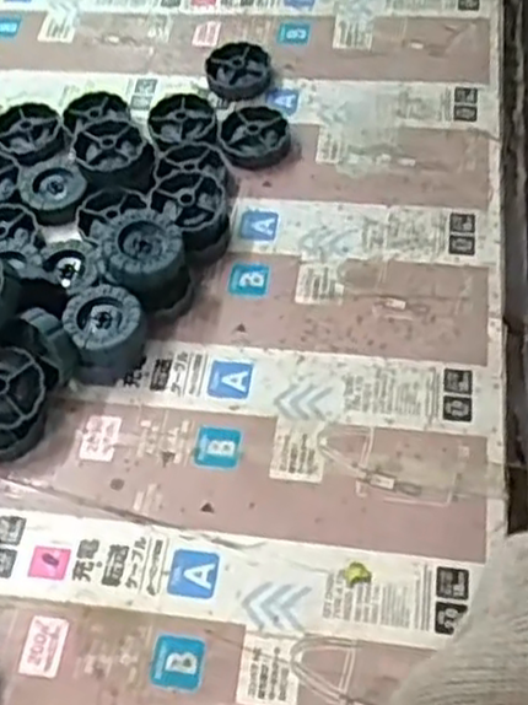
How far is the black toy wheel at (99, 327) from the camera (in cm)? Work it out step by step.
Edge pixels: (104, 283), (104, 383)
Actual size ≈ 4.8 cm
Size in pixels = 383 - 283 = 100 px
Focal length ≈ 880 px
Depth = focal length · actual size / size in pixels = 880 · 4.8 / 100 = 42.2 cm
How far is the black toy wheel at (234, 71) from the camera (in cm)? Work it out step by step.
Edge pixels: (204, 71), (273, 71)
Actual size ≈ 3.9 cm
Size in pixels = 273 - 204 = 69 px
Depth = focal length · actual size / size in pixels = 880 · 3.9 / 69 = 49.7 cm
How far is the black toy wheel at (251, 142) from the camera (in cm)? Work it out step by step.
Edge pixels: (218, 138), (292, 138)
Actual size ≈ 4.0 cm
Size in pixels = 292 - 218 = 74 px
Depth = focal length · actual size / size in pixels = 880 · 4.0 / 74 = 47.6 cm
